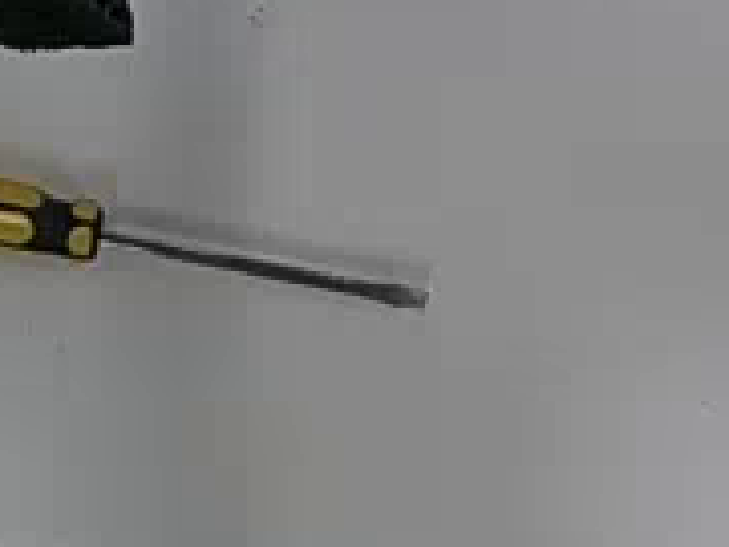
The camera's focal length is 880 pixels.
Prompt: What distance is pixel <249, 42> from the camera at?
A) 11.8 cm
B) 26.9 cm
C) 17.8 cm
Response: B) 26.9 cm

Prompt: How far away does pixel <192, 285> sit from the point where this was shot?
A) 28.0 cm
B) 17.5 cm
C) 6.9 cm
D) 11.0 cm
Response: A) 28.0 cm

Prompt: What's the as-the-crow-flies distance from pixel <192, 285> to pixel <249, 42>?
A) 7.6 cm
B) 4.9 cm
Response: A) 7.6 cm

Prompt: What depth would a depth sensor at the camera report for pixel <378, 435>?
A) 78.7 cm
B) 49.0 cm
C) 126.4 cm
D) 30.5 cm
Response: D) 30.5 cm

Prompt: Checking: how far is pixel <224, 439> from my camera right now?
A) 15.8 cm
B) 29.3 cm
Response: B) 29.3 cm

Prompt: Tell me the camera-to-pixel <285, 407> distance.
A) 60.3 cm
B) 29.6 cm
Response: B) 29.6 cm

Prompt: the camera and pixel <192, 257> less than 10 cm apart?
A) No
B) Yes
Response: A) No

